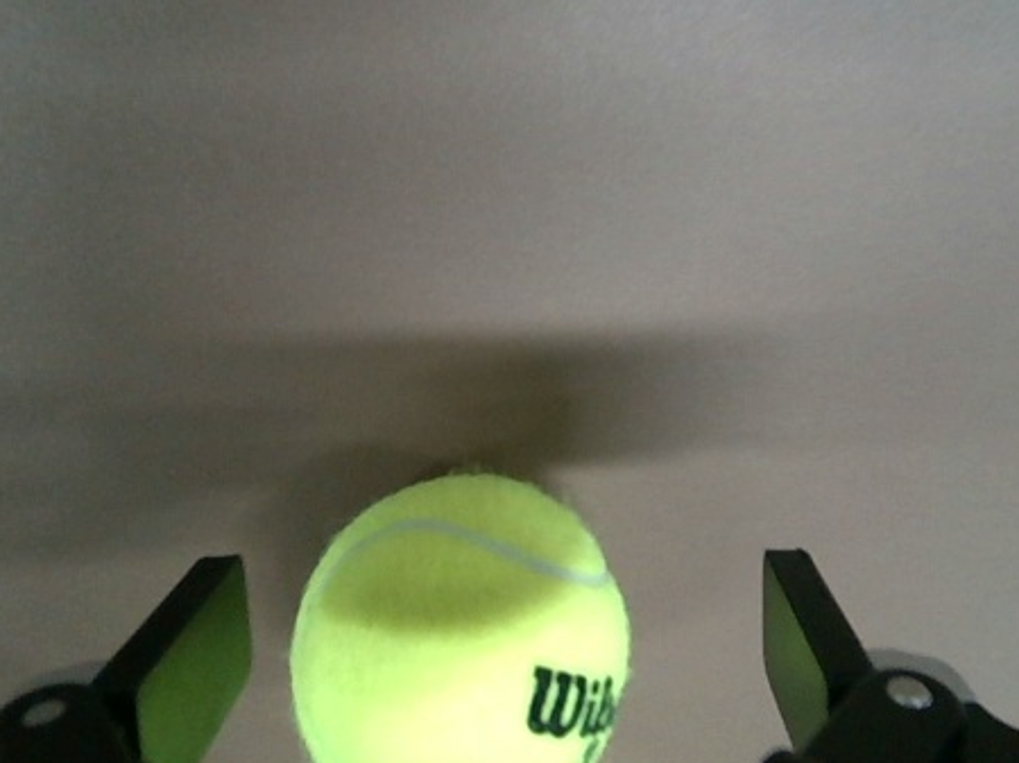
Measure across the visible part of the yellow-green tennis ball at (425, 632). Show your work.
Physical size: about 6.4 cm
Edge pixels: (295, 632), (628, 632)
Apparent size = 628 - 295 = 333 px
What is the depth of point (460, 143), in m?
0.17
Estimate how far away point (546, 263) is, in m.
0.19
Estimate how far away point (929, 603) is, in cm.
24.0
